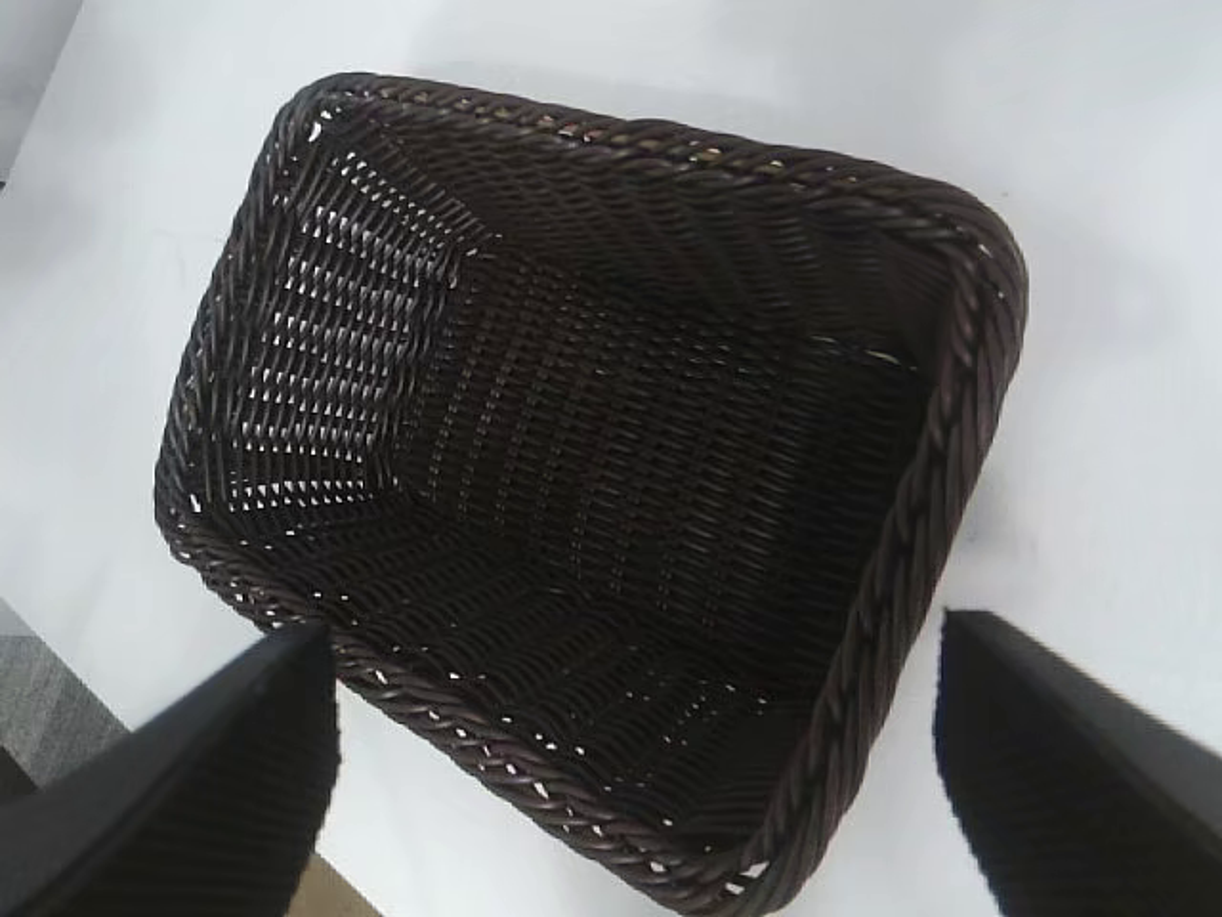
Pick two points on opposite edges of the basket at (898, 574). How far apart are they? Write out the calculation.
Real size ~ 18.6 cm
Opposite edges: (449, 755), (689, 129)
Size in pixels = sqrt((689 - 449)**2 + (755 - 129)**2) = 670 px
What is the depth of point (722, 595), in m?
0.342
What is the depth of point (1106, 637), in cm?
29.1
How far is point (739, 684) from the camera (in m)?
0.329
